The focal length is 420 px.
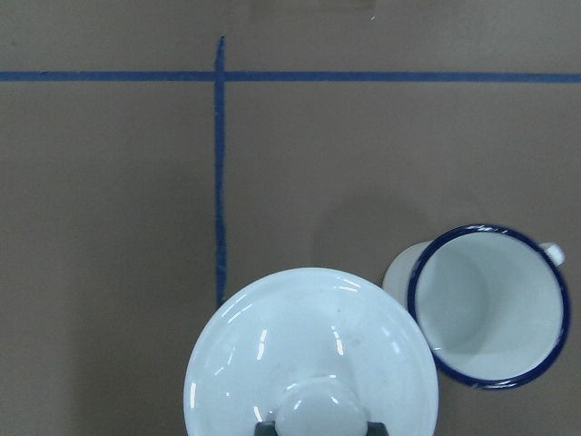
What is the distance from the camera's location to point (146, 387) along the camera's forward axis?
364 mm

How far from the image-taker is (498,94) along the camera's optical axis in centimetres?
40.2

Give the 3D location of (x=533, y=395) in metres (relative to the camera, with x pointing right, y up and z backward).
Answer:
(0.215, -0.155, -0.373)

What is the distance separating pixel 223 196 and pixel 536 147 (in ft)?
0.970

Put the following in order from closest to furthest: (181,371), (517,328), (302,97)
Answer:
1. (517,328)
2. (181,371)
3. (302,97)

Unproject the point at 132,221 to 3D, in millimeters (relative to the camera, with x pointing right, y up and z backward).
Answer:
(-143, -1, -380)

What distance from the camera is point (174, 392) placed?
1.195ft

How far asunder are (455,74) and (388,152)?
3.96 inches

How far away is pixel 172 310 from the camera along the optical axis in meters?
0.372

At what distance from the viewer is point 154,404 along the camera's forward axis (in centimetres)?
36.3

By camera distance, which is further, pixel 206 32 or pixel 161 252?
pixel 206 32

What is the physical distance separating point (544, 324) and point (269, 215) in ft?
0.746

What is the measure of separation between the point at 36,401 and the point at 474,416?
1.246ft

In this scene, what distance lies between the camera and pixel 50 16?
401 millimetres

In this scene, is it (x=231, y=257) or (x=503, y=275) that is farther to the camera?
(x=231, y=257)

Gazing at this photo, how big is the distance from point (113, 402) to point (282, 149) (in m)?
0.267

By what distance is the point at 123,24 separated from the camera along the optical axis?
1.317ft

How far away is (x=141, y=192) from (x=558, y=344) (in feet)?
1.131

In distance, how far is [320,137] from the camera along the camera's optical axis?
1.288 feet

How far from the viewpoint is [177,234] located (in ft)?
1.245

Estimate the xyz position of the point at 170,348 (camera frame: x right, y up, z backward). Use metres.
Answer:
(-0.105, -0.111, -0.368)

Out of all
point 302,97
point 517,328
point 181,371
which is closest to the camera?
point 517,328
